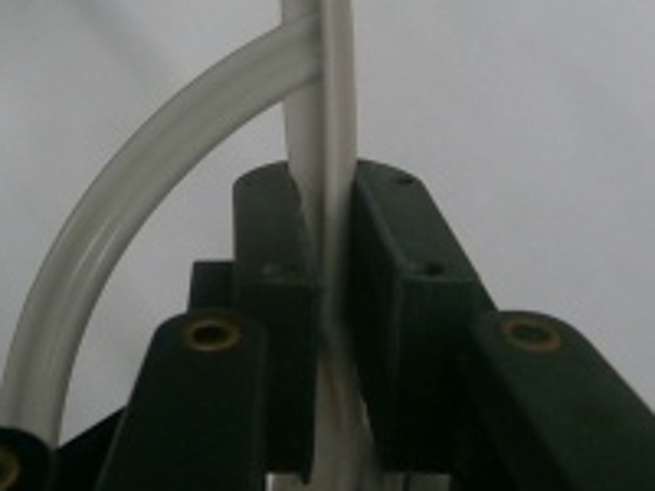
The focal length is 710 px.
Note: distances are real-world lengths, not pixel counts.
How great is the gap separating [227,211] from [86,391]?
0.259 feet

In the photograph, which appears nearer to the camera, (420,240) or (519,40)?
(420,240)

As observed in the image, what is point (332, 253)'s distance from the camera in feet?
0.294

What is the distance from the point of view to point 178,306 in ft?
0.809

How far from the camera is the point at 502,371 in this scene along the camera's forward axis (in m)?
0.066

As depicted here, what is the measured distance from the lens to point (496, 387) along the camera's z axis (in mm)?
65

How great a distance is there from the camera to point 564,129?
0.271m

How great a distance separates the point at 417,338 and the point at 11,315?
20.8cm

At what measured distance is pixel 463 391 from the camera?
0.071 meters

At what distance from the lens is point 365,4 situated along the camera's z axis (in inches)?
11.07

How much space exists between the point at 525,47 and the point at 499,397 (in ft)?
0.789

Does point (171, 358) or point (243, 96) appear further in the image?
point (243, 96)

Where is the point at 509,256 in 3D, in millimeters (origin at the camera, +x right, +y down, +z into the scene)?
(62, 3, 257)

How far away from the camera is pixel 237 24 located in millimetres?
276

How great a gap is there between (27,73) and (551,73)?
20.3 centimetres

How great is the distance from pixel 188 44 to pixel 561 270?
0.531 feet

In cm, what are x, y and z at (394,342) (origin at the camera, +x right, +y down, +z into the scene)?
(0.6, 1.0, 7.4)

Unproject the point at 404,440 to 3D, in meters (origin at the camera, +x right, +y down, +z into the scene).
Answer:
(0.008, 0.020, 0.076)

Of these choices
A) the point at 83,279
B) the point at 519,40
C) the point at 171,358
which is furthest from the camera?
the point at 519,40

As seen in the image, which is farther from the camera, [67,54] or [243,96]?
[67,54]

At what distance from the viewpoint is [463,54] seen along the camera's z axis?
277 mm

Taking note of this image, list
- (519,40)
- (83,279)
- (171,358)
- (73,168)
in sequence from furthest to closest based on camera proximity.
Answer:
(519,40) > (73,168) > (83,279) > (171,358)

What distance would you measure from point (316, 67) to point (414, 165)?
177mm
